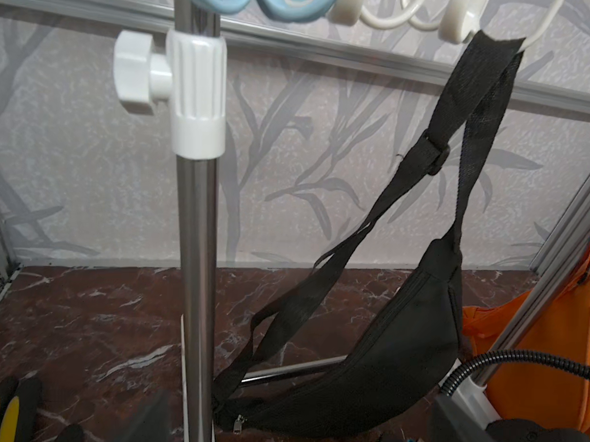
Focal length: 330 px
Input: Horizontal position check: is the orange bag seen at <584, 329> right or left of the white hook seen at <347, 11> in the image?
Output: right
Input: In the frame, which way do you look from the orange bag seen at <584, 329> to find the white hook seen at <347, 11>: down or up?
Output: up
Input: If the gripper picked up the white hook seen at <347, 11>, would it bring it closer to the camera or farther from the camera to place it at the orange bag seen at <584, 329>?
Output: farther
